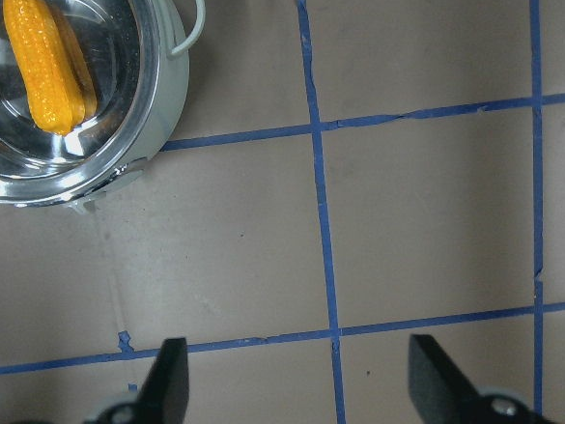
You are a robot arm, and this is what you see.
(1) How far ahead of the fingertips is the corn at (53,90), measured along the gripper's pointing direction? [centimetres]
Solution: 24.0
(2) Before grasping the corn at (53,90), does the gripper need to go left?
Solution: yep
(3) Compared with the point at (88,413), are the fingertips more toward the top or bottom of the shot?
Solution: top
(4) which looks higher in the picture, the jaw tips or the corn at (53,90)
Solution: the corn at (53,90)
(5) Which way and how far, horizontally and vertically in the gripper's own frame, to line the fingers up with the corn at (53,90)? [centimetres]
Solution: left 19.4 / up 12.5
